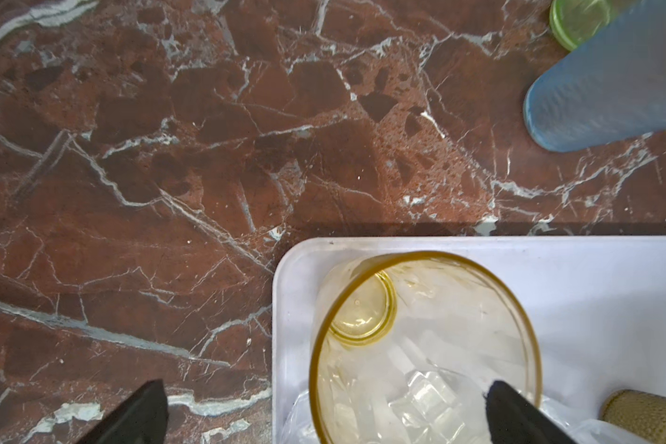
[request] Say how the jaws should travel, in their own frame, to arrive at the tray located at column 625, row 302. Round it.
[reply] 10 inches right / 4 inches down / 6 inches forward
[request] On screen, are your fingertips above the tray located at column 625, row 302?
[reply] no
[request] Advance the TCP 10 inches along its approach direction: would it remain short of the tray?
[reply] no
